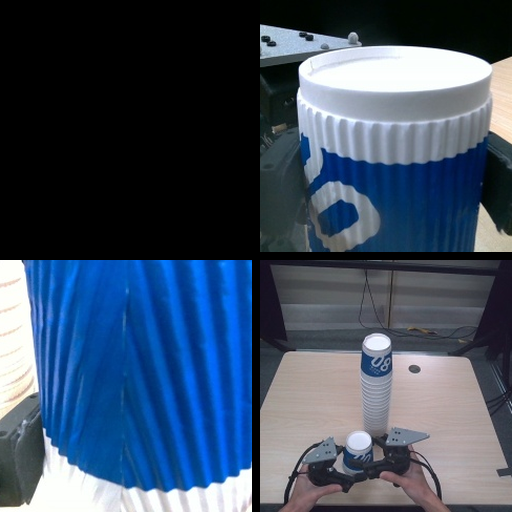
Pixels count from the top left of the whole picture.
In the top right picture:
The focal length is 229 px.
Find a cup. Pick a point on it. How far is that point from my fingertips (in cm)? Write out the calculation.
Where the fingertips would meet: pixel (384, 139), depth ≈ 11.2 cm
Cup: pixel (396, 157), depth ≈ 5.8 cm
Forward = object depth − fingertip depth = 5.8 − 11.2 = -5.4 cm
Right of the fingertips ≈ -0.1 cm
Down from the fingertips ≈ 0.2 cm
Total distance = √(forward² + right² + down²) = √((-5.4)² + (-0.1)² + 0.2²) = 5.4 cm
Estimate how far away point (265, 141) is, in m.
0.14
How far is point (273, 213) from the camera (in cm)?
6.8
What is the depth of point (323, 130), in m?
0.06
